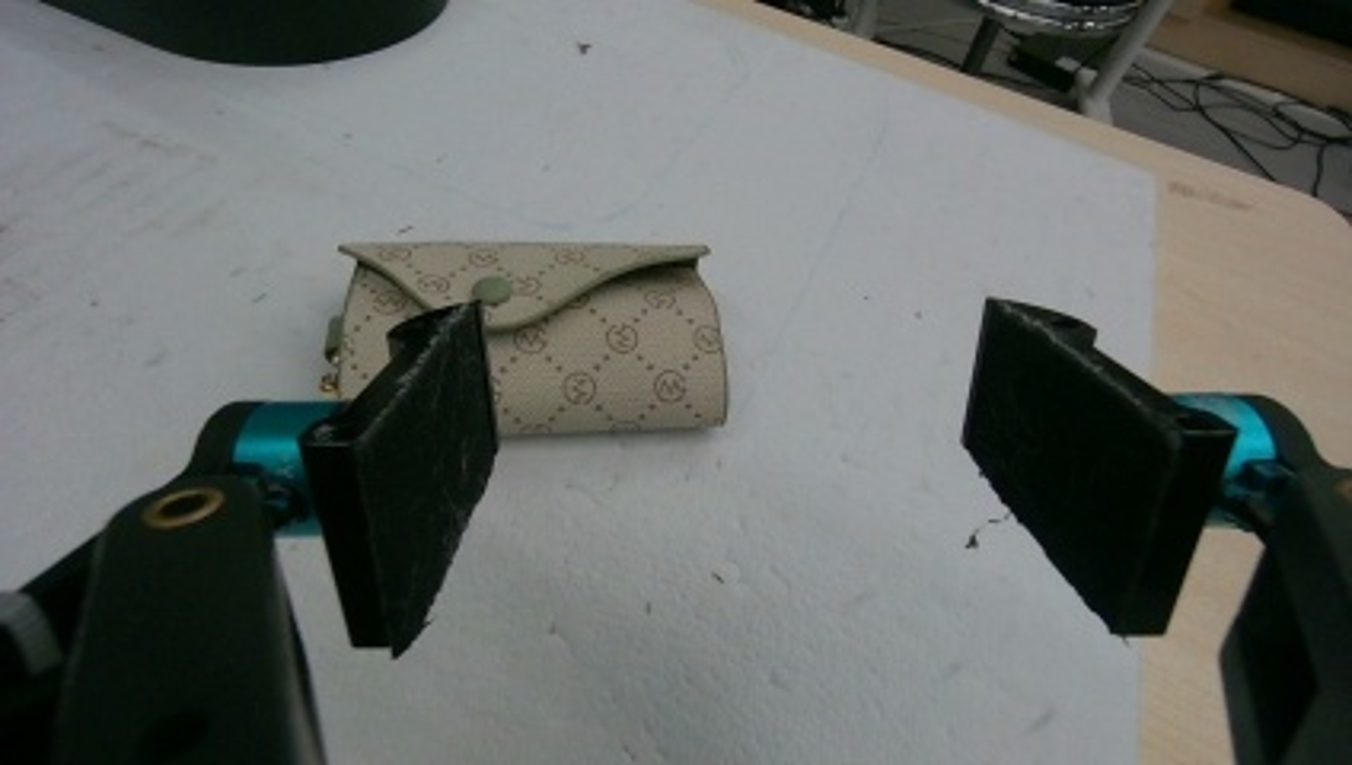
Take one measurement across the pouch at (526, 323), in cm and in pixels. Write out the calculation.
Real size ≈ 5.6 cm
Endpoints: (526, 243), (526, 435)
Size in the image = 435 - 243 = 192 px
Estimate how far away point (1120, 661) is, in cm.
17.4
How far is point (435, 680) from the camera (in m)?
0.152
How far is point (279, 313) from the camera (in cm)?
20.9
